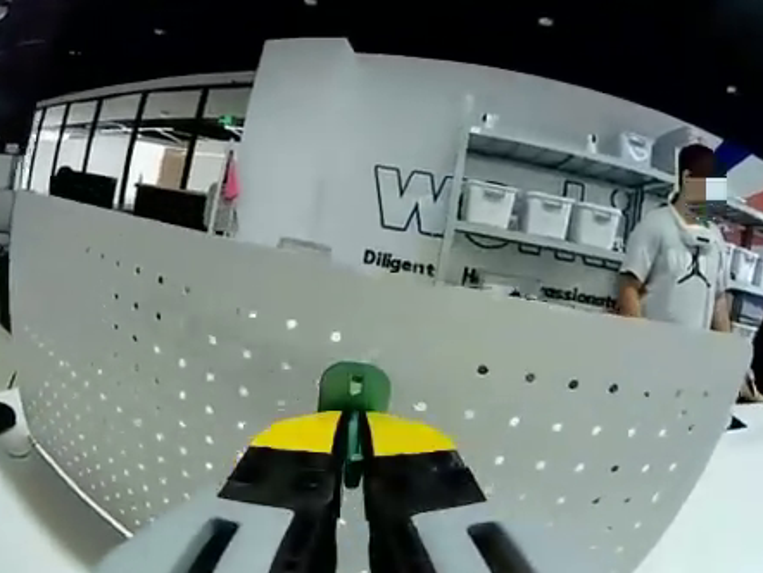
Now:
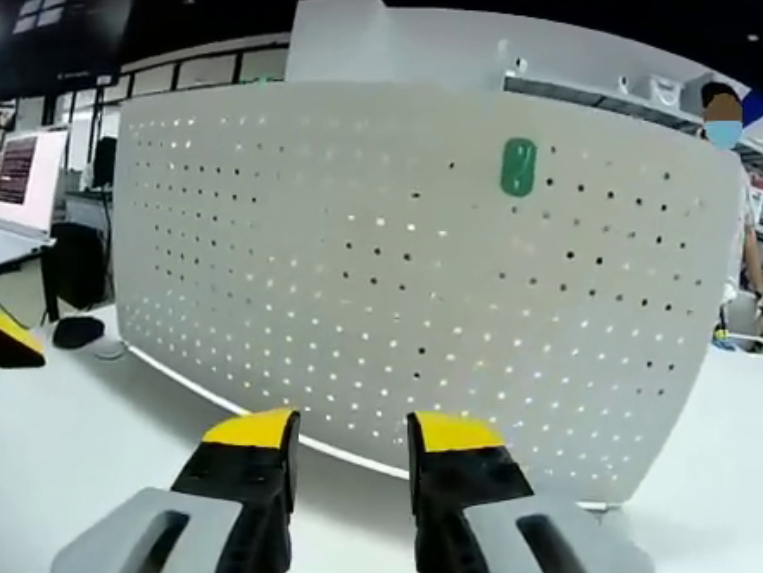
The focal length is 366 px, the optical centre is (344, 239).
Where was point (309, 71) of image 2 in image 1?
[271, 117]
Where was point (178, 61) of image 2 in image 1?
[145, 91]
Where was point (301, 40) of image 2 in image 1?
[265, 81]
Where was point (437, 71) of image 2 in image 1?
[401, 123]
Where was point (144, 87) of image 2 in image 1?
[110, 113]
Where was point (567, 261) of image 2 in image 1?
hidden
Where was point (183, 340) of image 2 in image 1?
[81, 464]
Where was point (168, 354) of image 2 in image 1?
[70, 469]
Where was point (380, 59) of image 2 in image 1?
[343, 108]
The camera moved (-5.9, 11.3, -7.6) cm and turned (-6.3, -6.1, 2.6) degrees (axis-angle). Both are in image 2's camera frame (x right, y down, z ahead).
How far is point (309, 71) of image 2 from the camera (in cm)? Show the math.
Same point in image 1: (271, 117)
Lens distortion: too large to triangulate
Estimated depth ≈ 264.1 cm
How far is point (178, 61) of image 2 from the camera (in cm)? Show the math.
Same point in image 1: (145, 91)
Lens distortion: too large to triangulate
Estimated depth ≈ 391.1 cm
